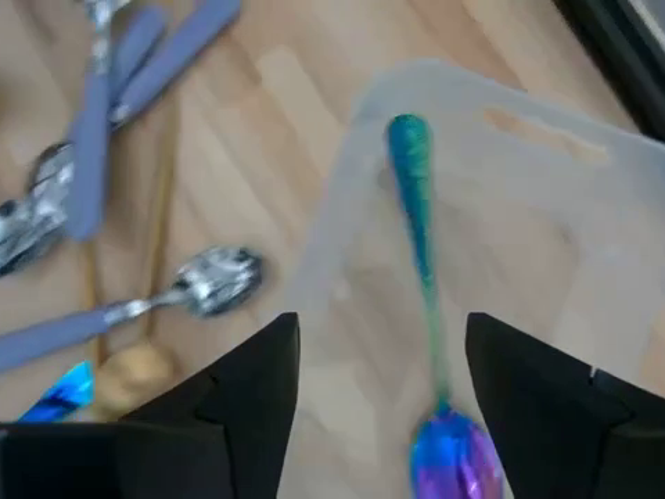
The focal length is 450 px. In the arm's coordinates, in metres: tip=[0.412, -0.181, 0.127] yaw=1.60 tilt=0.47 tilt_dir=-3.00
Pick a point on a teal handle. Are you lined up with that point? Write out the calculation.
Teal handle: at (423, 277)
Where the gripper would land: (383, 313)
Gap right in the image ~ 0.021 m
Gap up in the image ~ 0.018 m
Image right, in the arm's axes = (cos(yaw), sin(yaw)) = (cos(1.60), sin(1.60)) = (-0.029, 1.000)
Image up, in the arm's axes = (-sin(yaw), cos(yaw)) = (-1.000, -0.029)
Move = gap right * image right + gap up * image up = 0.021 * (-0.029, 1.000) + 0.018 * (-1.000, -0.029) = (-0.019, 0.020) m
Target = tip + move = (0.412, -0.181) + (-0.019, 0.020) = (0.393, -0.161) m
Distance to move = sqrt((-0.019)**2 + 0.020**2) = 0.028 m
Lined up (within 0.02 m)? 0.028 >= 0.02, so no
